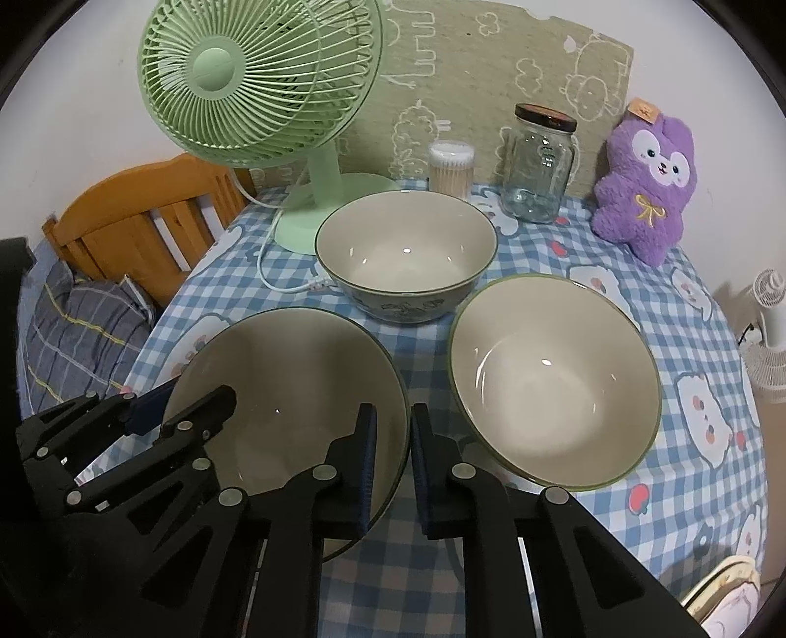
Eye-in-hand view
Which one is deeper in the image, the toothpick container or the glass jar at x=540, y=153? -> the toothpick container
